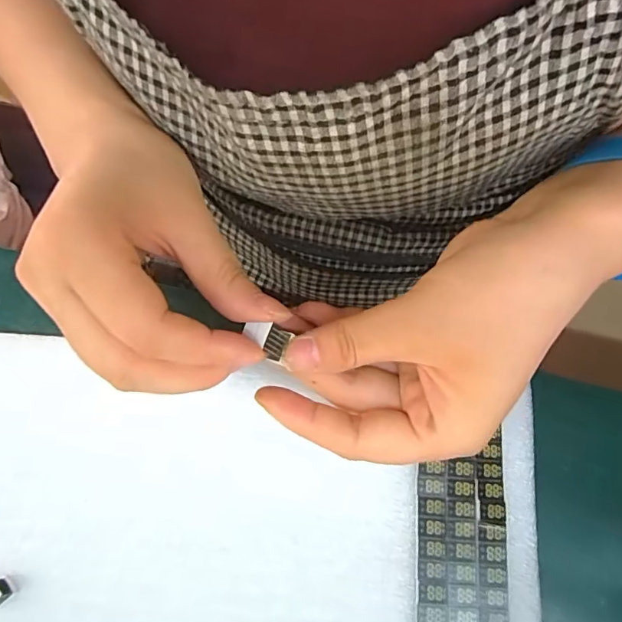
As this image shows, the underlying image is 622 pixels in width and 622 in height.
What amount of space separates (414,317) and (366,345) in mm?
20

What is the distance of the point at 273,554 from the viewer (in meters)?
0.206

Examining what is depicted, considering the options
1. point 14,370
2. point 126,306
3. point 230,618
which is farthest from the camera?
point 14,370

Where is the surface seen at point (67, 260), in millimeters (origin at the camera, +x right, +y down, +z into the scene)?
(-76, -15, 151)

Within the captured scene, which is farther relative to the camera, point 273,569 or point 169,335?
point 273,569

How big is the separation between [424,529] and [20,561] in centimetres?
17.3

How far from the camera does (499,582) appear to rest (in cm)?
19.4

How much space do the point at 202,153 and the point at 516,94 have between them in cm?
12.2

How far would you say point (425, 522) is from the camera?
203 mm

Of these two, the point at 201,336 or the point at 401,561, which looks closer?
the point at 201,336

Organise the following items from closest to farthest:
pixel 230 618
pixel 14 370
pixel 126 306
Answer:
pixel 126 306 → pixel 230 618 → pixel 14 370

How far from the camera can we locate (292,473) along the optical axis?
220mm

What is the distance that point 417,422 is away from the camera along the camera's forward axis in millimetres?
168

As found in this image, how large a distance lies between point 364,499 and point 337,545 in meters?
0.022

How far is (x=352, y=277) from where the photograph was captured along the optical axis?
12.72 inches

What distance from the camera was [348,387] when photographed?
0.614 ft

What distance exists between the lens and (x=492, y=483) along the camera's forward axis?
207 millimetres

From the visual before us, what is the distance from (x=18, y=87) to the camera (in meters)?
0.243

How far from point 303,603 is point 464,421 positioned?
0.107 meters

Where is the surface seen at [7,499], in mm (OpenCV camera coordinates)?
(-135, 84, 216)

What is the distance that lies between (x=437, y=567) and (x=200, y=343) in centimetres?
13.6

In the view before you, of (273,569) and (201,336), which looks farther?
(273,569)

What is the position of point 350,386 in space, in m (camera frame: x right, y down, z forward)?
(0.016, 0.030, 0.187)
